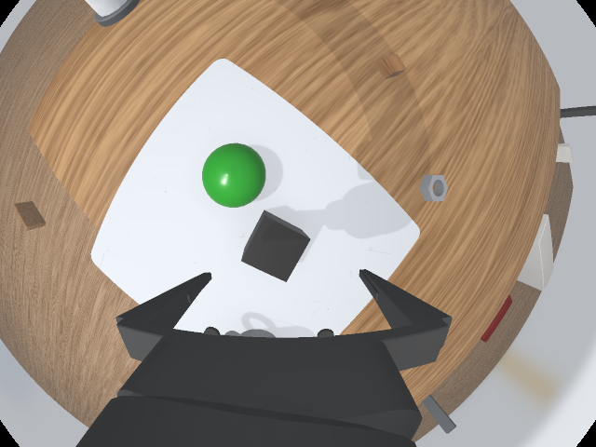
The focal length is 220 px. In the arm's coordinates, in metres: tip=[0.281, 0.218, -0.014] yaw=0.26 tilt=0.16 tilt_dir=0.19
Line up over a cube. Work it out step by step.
Cube: pixel (275, 246)
Spot straight below the gripper: (275, 243)
Gap right in the image ≈ 0.000 m
Gap up in the image ≈ -0.004 m
Image right, in the arm's axes = (cos(yaw), sin(yaw)) = (cos(0.26), sin(0.26)) = (0.966, 0.257)
Image up, in the arm's axes = (-sin(yaw), cos(yaw)) = (-0.257, 0.966)
Move = gap right × image right + gap up × image up = 0.000 × (0.966, 0.257) + (-0.004) × (-0.257, 0.966) = (0.001, -0.004) m
Target = tip + move = (0.281, 0.218) + (0.001, -0.004) = (0.282, 0.214) m
Distance to move = √(0.001² + (-0.004)²) = 0.004 m
Already lined up (within 0.02 m)? 0.004 < 0.02, so yes
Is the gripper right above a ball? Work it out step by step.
Ball: pixel (234, 175)
Spot straight below the gripper: (275, 243)
Gap right in the image ≈ -0.034 m
Gap up in the image ≈ 0.066 m
Image right, in the arm's axes = (cos(yaw), sin(yaw)) = (cos(0.26), sin(0.26)) = (0.966, 0.257)
Image up, in the arm's axes = (-sin(yaw), cos(yaw)) = (-0.257, 0.966)
Move = gap right × image right + gap up × image up = -0.034 × (0.966, 0.257) + 0.066 × (-0.257, 0.966) = (-0.050, 0.055) m
Target = tip + move = (0.281, 0.218) + (-0.050, 0.055) = (0.231, 0.273) m
Distance to move = √((-0.050)² + 0.055²) = 0.074 m
Lined up (within 0.02 m)? 0.074 ≥ 0.02, so no
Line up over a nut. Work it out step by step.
Nut: pixel (439, 187)
Spot straight below the gripper: (275, 243)
Gap right in the image ≈ 0.249 m
Gap up in the image ≈ 0.053 m
Image right, in the arm's axes = (cos(yaw), sin(yaw)) = (cos(0.26), sin(0.26)) = (0.966, 0.257)
Image up, in the arm's axes = (-sin(yaw), cos(yaw)) = (-0.257, 0.966)
Move = gap right × image right + gap up × image up = 0.249 × (0.966, 0.257) + 0.053 × (-0.257, 0.966) = (0.227, 0.115) m
Target = tip + move = (0.281, 0.218) + (0.227, 0.115) = (0.508, 0.333) m
Distance to move = √(0.227² + 0.115²) = 0.254 m
Already lined up (within 0.02 m)? 0.254 ≥ 0.02, so no
